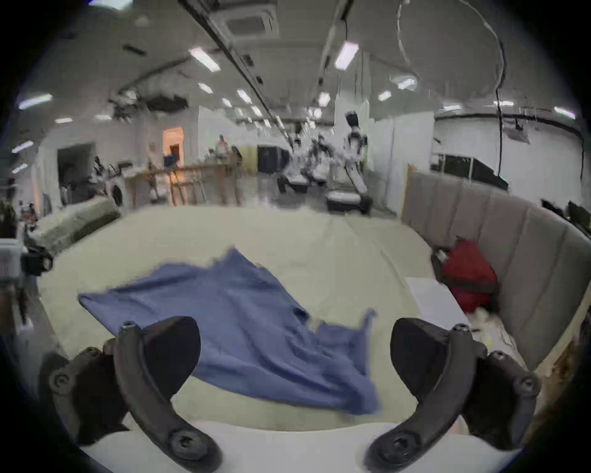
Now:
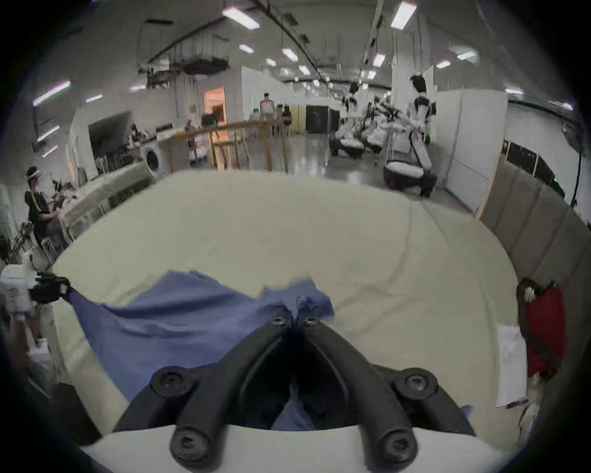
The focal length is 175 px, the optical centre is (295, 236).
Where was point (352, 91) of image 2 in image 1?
[297, 132]
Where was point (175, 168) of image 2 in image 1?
[138, 204]
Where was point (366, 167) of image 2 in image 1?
[312, 200]
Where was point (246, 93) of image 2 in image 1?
[202, 133]
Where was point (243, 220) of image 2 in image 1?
[206, 236]
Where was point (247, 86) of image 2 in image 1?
[203, 127]
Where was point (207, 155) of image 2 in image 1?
[166, 195]
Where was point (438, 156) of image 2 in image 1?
[375, 181]
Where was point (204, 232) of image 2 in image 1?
[179, 244]
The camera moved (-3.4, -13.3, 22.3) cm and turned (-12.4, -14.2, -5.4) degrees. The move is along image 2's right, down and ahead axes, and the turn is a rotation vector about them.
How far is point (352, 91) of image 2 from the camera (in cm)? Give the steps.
Match in image 1: (297, 132)
Lens distortion: too large to triangulate
Depth ~ 249.2 cm
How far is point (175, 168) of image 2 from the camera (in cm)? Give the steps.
Match in image 1: (138, 204)
Lens distortion: too large to triangulate
Depth ~ 216.4 cm
